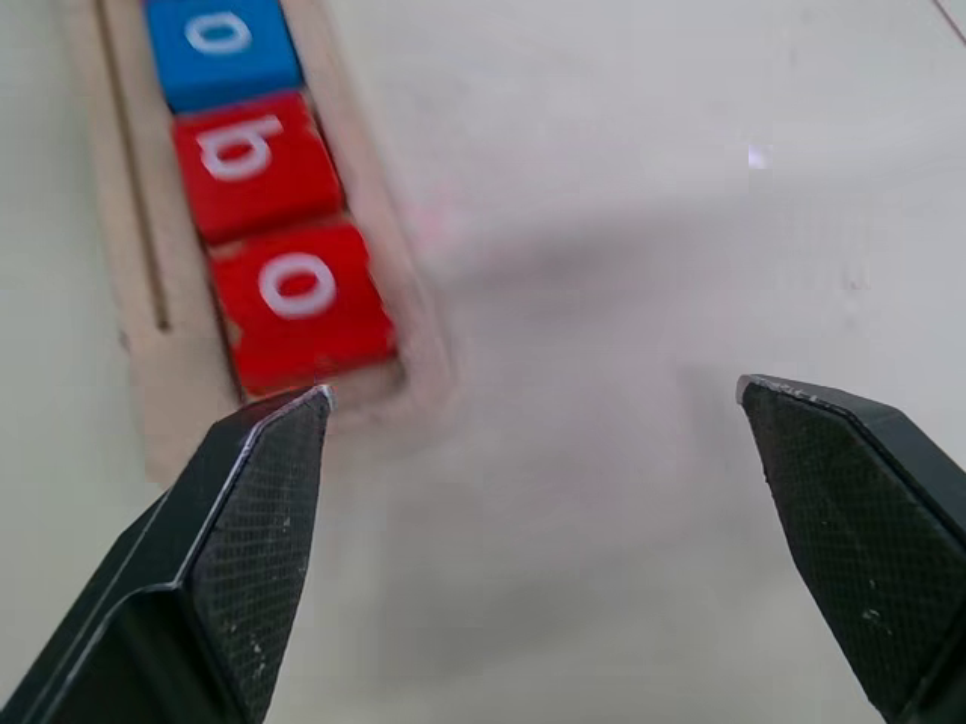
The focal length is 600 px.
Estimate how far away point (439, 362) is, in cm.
12.8
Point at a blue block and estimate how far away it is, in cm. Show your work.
Pixel: (222, 52)
Opposite edges: (156, 59), (287, 33)
Size in the image = √((287 - 156)² + (59 - 33)²) = 134 px
Physical size ≈ 3.1 cm
Distance from the camera = focal length · physical size / size in the image = 600 · 3.1 / 134 = 13.9 cm
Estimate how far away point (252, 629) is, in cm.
6.6
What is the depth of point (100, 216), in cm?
13.0
